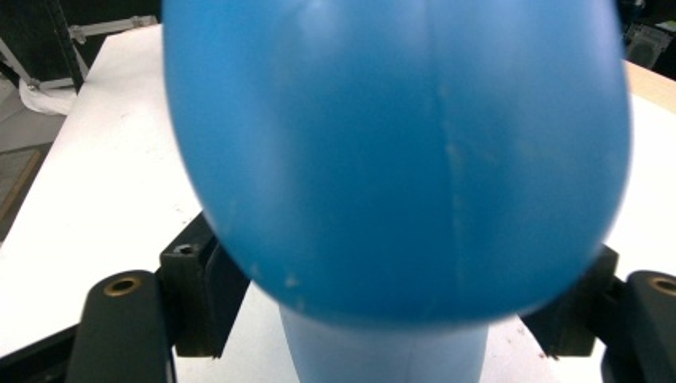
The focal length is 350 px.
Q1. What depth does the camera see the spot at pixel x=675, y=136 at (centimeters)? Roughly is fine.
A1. 25 cm

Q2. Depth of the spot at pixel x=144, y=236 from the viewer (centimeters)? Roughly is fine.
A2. 23 cm

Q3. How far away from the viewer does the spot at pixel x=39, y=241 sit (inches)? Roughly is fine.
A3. 9 in

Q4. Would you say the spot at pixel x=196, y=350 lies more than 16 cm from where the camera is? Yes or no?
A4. No

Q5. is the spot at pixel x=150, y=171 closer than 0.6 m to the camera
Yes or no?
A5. Yes

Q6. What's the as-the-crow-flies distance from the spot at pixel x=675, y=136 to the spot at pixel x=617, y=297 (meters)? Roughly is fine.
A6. 0.27 m

